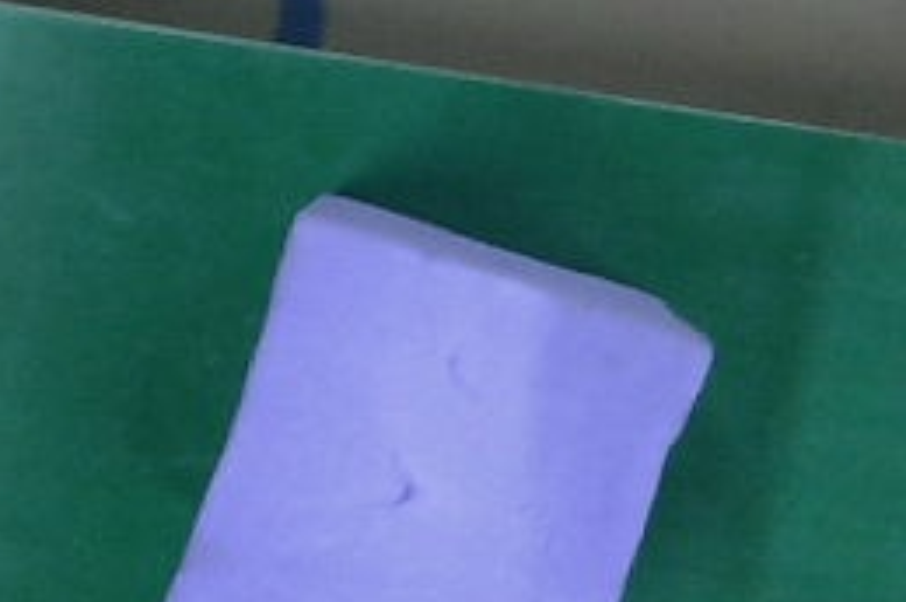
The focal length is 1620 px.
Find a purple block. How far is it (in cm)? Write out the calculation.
Location: (459, 407)
Endpoints: (240, 415), (635, 549)
Span in the image = √((635 - 240)² + (549 - 415)²) = 417 px
Real span ≈ 6.3 cm
Distance = focal length · real span / span in the image = 1620 · 6.3 / 417 = 24.5 cm
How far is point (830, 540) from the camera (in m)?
0.277
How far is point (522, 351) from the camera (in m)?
0.245
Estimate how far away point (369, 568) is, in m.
0.244
